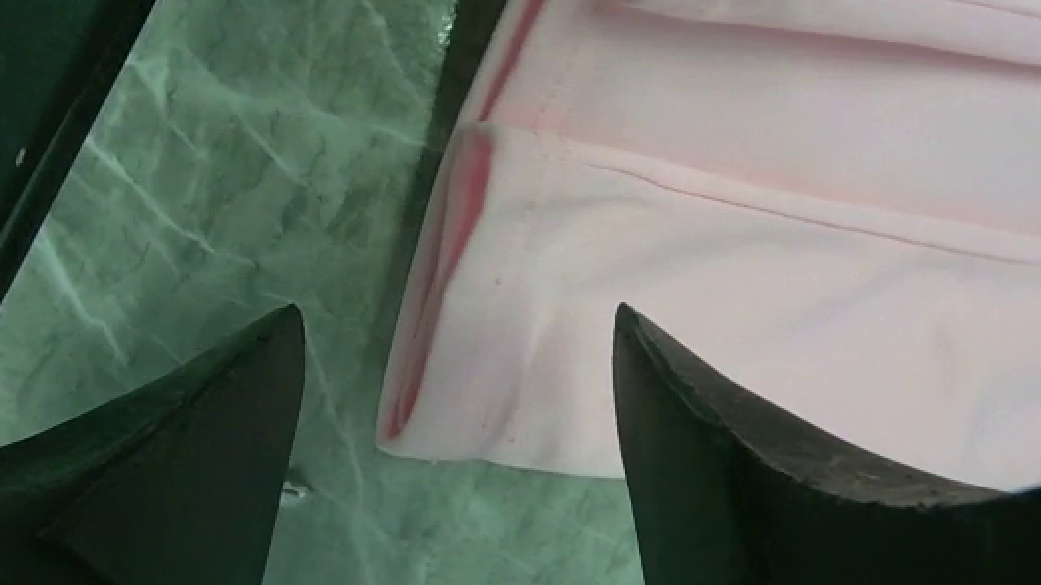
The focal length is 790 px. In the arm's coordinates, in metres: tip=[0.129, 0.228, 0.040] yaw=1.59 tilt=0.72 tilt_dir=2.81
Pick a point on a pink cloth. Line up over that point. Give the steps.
Pink cloth: pixel (781, 114)
Going straight down, the gripper lands at: (419, 283)
Gap right in the image ≈ 0.093 m
Gap up in the image ≈ 0.036 m
Image right, in the arm's axes = (cos(yaw), sin(yaw)) = (cos(1.59), sin(1.59)) = (-0.019, 1.000)
Image up, in the arm's axes = (-sin(yaw), cos(yaw)) = (-1.000, -0.019)
Move = gap right · image right + gap up · image up = 0.093 · (-0.019, 1.000) + 0.036 · (-1.000, -0.019) = (-0.038, 0.092) m
Target = tip + move = (0.129, 0.228) + (-0.038, 0.092) = (0.091, 0.320) m
Length of the move = √((-0.038)² + 0.092²) = 0.100 m
Already lined up (within 0.02 m)? 0.100 ≥ 0.02, so no
